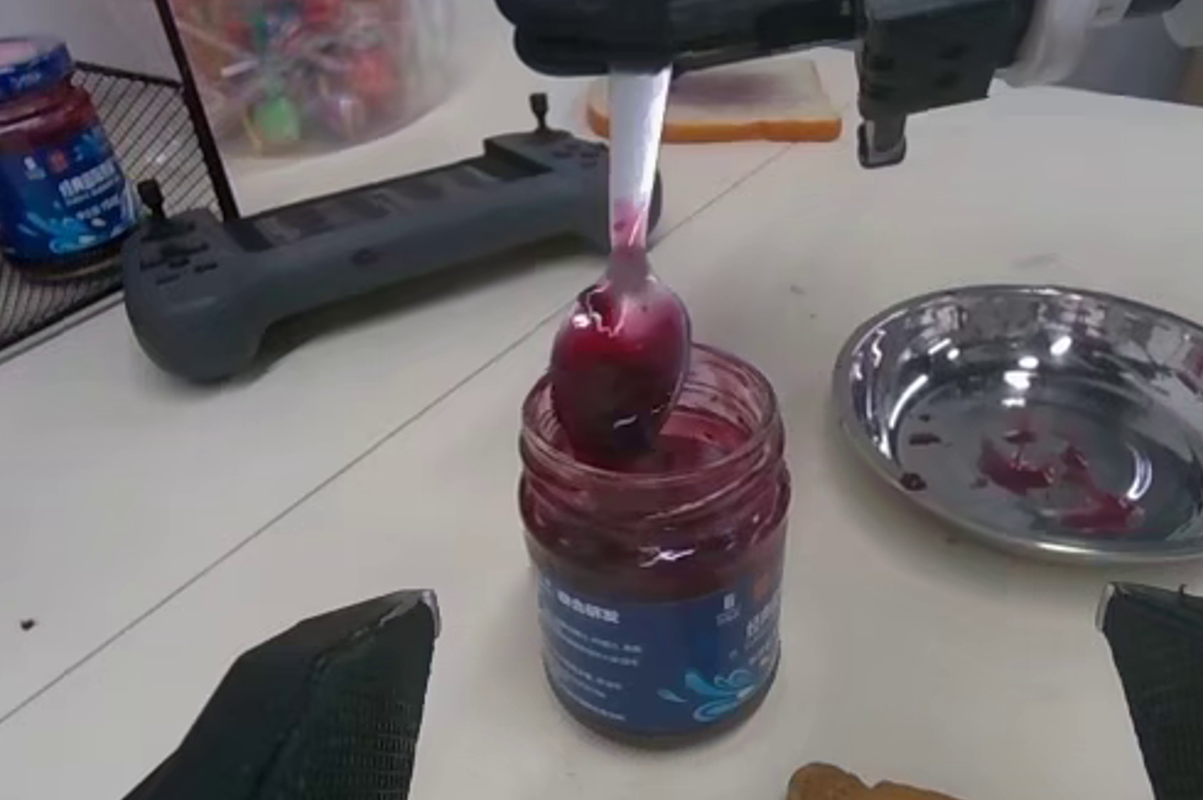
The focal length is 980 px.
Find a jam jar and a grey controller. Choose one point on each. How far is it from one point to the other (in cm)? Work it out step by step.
Jam jar: at (656, 553), depth ≈ 18.8 cm
Grey controller: at (209, 283), depth ≈ 34.0 cm
Gap in the image plane ≈ 18.8 cm
Depth gap = 34.0 − 18.8 = 15.2 cm
Straight-line distance = √(gap in the image plane² + depth gap²) = √(18.8² + 15.2²) = 24.2 cm
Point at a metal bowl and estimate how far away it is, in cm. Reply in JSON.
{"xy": [1071, 423], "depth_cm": 31.9}
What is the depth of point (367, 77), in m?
0.539
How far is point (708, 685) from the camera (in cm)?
21.4
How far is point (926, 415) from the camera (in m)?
0.324
